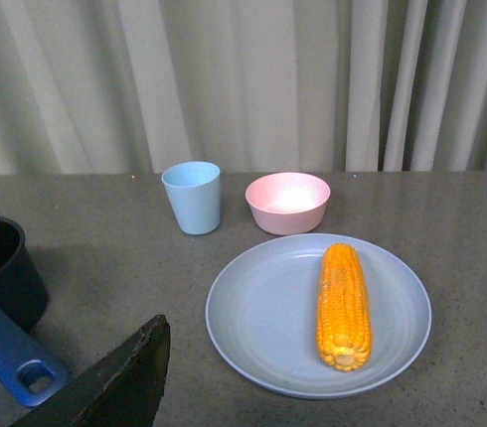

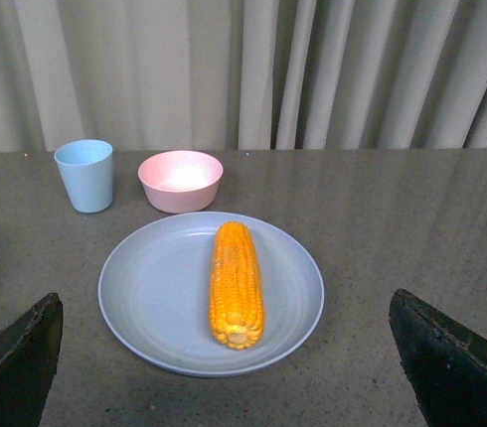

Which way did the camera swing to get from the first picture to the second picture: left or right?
right
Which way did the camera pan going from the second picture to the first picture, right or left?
left
